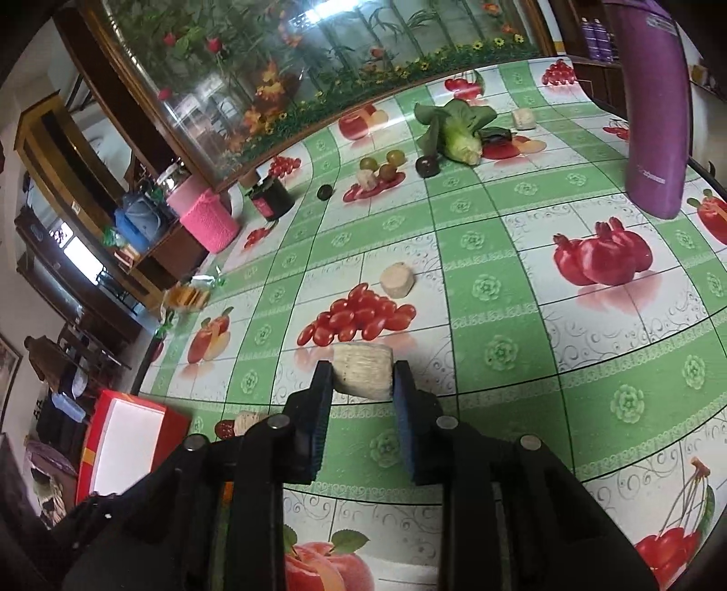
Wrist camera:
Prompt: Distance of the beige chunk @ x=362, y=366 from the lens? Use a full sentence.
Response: The camera depth at the beige chunk @ x=362, y=366 is 4.5 inches.

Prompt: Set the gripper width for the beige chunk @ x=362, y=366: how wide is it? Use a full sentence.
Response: The beige chunk @ x=362, y=366 is roughly 1.0 inches across.

